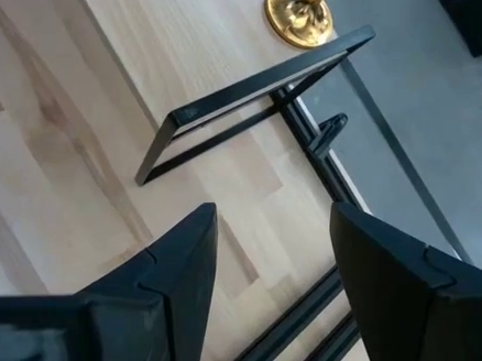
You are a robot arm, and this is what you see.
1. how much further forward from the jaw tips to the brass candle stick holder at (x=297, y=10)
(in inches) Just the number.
9.2
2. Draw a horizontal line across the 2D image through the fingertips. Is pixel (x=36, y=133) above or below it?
above
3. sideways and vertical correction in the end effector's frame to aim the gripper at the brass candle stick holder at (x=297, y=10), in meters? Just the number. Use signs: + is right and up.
(0.031, 0.068)
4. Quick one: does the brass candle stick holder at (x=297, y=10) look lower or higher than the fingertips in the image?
higher
